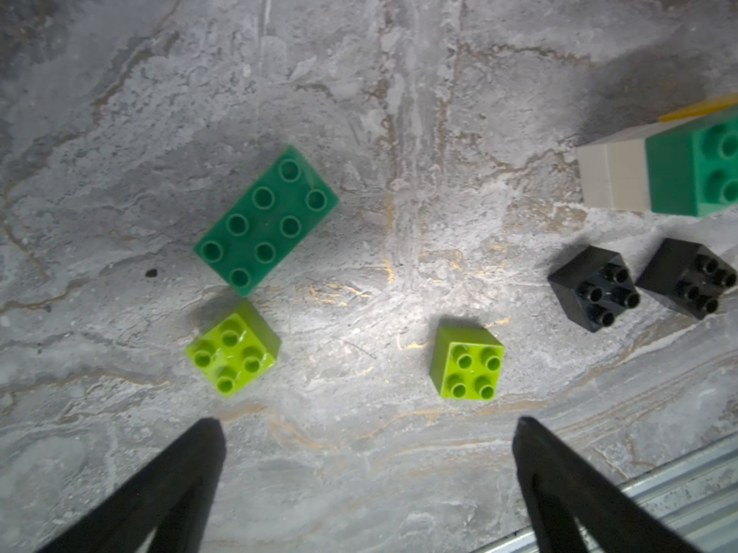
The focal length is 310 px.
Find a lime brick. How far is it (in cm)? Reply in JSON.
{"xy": [235, 352], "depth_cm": 15.1}
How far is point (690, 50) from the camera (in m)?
0.163
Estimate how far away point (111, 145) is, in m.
0.143
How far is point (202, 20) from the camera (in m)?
0.137
